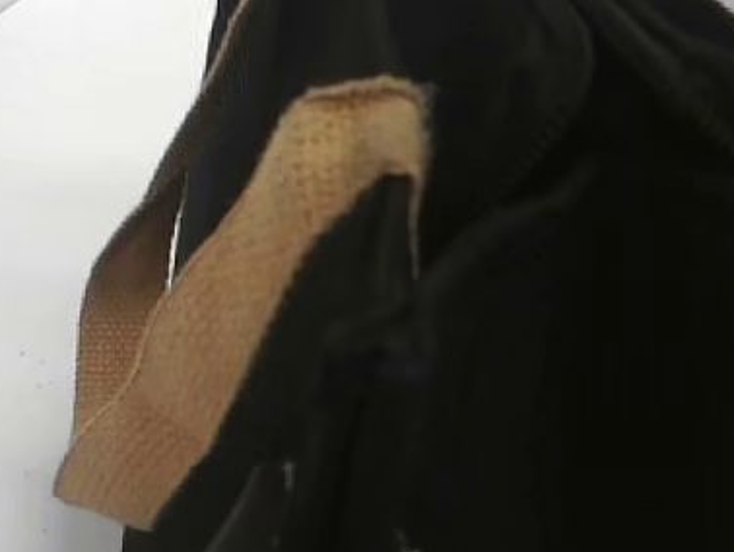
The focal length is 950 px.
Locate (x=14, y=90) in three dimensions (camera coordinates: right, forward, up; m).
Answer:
(-0.179, 0.478, 0.094)

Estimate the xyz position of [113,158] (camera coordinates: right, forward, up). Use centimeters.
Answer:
(-11.8, 43.8, 5.5)

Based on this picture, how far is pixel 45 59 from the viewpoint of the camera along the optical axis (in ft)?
1.683

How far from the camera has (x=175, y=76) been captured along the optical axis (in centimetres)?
52.3

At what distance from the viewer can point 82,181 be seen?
418 mm

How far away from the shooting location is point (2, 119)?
1.481ft

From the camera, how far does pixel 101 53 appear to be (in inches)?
20.95

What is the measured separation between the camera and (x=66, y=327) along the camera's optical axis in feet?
1.098

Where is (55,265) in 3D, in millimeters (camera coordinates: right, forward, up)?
(-121, 364, 4)

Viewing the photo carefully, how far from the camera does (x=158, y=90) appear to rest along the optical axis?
19.90 inches

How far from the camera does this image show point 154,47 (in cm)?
55.1

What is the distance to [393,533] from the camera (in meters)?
0.095
